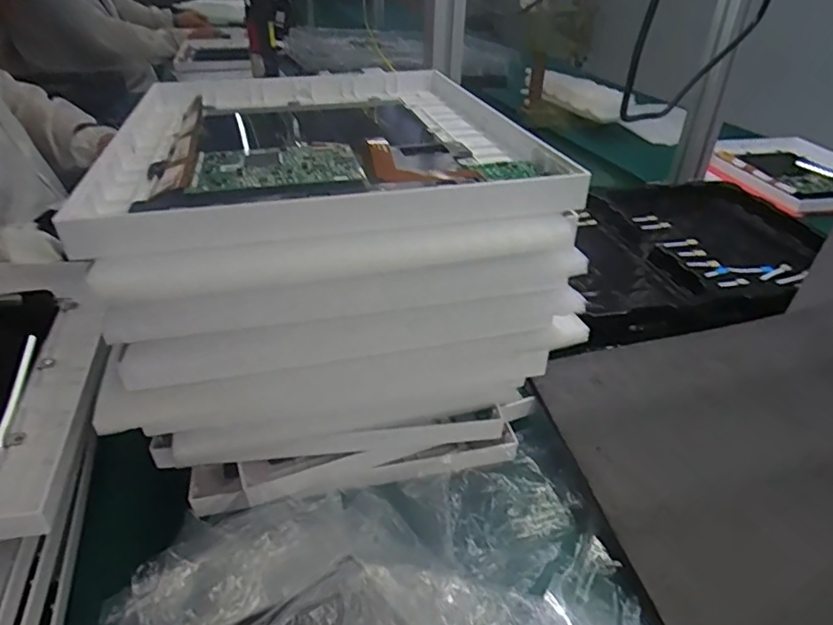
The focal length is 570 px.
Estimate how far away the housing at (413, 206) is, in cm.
39.6
